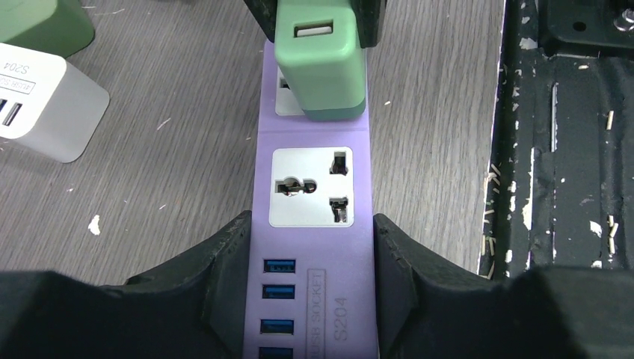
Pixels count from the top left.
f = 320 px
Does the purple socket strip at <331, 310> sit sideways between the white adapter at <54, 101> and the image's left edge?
no
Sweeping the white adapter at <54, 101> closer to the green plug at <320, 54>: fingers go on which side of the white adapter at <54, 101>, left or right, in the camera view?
left
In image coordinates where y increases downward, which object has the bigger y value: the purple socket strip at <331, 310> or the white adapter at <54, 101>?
the purple socket strip
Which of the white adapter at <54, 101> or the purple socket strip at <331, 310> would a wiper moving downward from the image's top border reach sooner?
the white adapter
